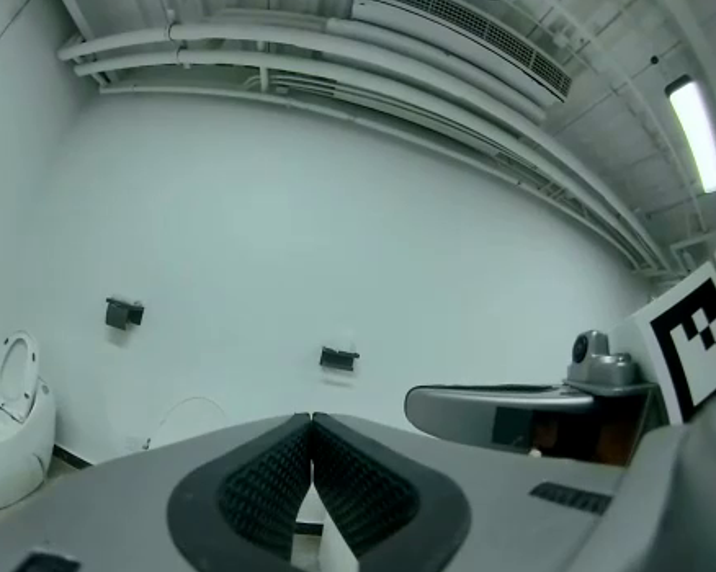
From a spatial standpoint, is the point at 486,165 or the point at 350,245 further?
the point at 486,165

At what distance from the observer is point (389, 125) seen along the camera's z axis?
1.445 metres

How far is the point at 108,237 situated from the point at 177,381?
894mm

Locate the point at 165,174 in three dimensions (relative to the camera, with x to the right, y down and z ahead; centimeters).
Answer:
(-105.4, -65.5, 106.4)

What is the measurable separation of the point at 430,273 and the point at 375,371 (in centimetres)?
63.0

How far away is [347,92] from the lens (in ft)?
4.254

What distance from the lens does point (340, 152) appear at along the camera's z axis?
1387 millimetres

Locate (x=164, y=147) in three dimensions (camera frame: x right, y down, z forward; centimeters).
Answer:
(-110.9, -84.9, 107.6)

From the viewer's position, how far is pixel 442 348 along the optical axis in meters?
1.387

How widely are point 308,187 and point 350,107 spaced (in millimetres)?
655

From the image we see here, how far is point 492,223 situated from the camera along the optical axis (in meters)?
1.647

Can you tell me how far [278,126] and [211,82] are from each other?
0.664 metres

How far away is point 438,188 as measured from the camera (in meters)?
1.549

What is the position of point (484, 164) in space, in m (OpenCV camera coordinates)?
(0.914, -0.845, 1.616)

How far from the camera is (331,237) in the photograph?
1.287 m

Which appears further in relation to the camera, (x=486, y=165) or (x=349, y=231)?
(x=486, y=165)

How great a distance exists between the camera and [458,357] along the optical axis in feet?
4.635

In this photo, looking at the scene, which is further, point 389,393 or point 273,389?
point 389,393

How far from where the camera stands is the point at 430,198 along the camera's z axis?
1.516 meters

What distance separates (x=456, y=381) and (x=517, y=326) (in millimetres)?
608

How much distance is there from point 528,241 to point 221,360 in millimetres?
2181
